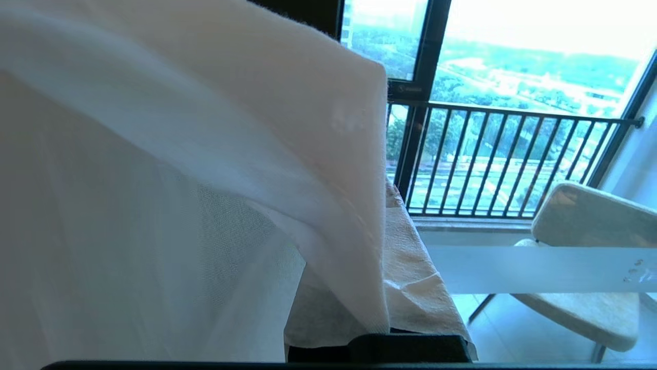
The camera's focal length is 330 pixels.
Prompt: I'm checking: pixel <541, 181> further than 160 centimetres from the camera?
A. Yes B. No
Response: A

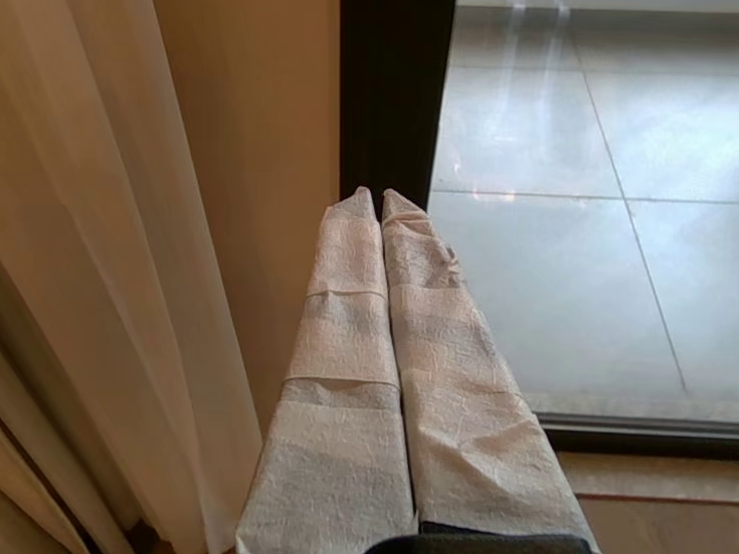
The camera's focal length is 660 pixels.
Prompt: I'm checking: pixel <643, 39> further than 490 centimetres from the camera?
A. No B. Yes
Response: A

